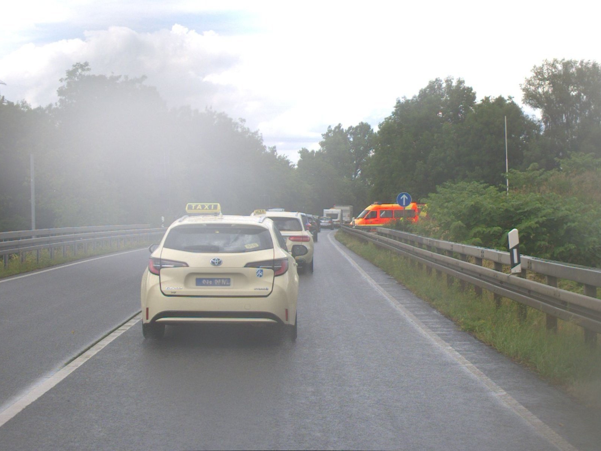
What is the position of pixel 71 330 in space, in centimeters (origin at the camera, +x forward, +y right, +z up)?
(1587, -283, -129)

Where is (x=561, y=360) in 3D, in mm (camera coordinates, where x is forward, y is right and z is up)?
(11993, 2425, -1248)

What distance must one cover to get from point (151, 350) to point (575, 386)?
4617mm

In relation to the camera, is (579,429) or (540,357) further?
(540,357)

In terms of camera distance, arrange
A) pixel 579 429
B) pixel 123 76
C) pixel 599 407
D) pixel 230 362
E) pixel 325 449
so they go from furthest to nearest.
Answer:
pixel 123 76 > pixel 230 362 > pixel 599 407 > pixel 579 429 > pixel 325 449

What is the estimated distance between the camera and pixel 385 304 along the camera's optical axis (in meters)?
21.0

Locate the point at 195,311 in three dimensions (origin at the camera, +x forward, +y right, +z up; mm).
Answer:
(13488, -1105, -889)

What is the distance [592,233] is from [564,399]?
3079 cm

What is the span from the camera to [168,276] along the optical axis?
1360 cm

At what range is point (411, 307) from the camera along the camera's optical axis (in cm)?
2029

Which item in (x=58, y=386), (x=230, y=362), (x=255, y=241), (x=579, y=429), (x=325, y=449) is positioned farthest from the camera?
(x=255, y=241)

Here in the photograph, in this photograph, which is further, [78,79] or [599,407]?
[78,79]

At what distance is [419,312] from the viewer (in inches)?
770

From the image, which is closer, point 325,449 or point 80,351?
point 325,449

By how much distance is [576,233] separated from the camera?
131ft

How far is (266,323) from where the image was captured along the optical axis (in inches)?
532

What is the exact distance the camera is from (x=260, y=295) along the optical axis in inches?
533

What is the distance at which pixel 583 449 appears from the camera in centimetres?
842

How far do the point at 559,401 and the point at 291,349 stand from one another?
392 cm

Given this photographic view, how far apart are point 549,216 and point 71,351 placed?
2804 centimetres

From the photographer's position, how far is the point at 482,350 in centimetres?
1411

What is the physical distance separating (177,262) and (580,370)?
435 centimetres

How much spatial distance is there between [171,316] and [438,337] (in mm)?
3763
